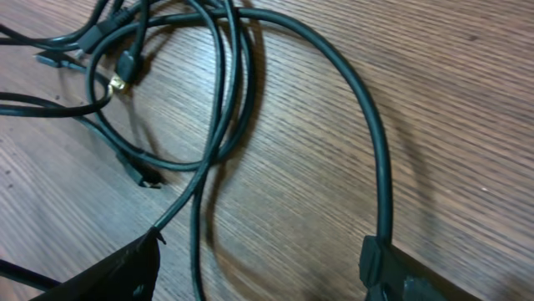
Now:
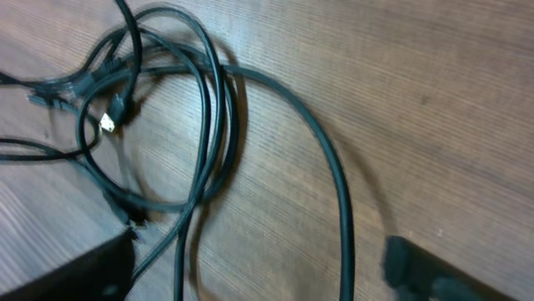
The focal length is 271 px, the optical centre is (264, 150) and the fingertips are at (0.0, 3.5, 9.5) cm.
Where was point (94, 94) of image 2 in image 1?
[102, 49]
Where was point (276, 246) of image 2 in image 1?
[298, 205]
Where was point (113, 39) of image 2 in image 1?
out of view
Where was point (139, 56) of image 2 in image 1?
[147, 6]
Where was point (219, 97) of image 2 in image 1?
[235, 44]
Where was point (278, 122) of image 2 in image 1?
[300, 70]
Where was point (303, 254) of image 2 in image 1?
[328, 212]
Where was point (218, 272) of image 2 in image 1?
[236, 232]
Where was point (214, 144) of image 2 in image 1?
[230, 97]
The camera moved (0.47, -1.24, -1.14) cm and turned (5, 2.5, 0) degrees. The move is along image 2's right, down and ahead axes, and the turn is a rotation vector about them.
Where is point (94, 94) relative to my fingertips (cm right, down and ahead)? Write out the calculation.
Match in image 1: (102, 49)
Lens distortion: small
Corrected for the turn = (102, 49) rotated by (-5, -2.5, 0) degrees = (90, 73)
Disparity in y = 73 - 94 = -21 px
Pixels from centre = 73 - 150 = -77 px
Depth = (focal length · move down - pixels from centre · move ahead) / disparity = (271 · (-1.24) - (-77) · (-1.14)) / (-21) = (-336.04 - 87.78) / (-21) = -423.82 / (-21) = 20.2 cm
Right of the camera = (x - centre x) · depth / focal length = (94 - 264) · 20.2 / 271 = -12.7 cm
Down from the camera = (y - centre y) · depth / focal length = (94 - 150) · 20.2 / 271 = -4.2 cm
From the fingertips = (right, down, depth) - fingertips = (-12.7, -4.2, 20.2) - (0.0, 3.5, 9.5) = (-12.7, -7.7, 10.7) cm
Would closing now pinch that exact spot? no
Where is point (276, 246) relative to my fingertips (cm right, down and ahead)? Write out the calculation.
Match in image 1: (298, 205)
Lens distortion: small
Corrected for the turn = (298, 205) rotated by (-5, -2.5, 0) degrees = (287, 230)
Disparity in y = 230 - 246 = -16 px
Pixels from centre = 230 - 150 = 80 px
Depth = (focal length · move down - pixels from centre · move ahead) / disparity = (271 · (-1.24) - 80 · (-1.14)) / (-16) = (-336.04 - (-91.2)) / (-16) = -244.84 / (-16) = 15.3 cm
Right of the camera = (x - centre x) · depth / focal length = (276 - 264) · 15.3 / 271 = 0.7 cm
Down from the camera = (y - centre y) · depth / focal length = (246 - 150) · 15.3 / 271 = 5.4 cm
From the fingertips = (right, down, depth) - fingertips = (0.7, 5.4, 15.3) - (0.0, 3.5, 9.5) = (0.7, 1.9, 5.8) cm
Would closing now pinch that exact spot? no
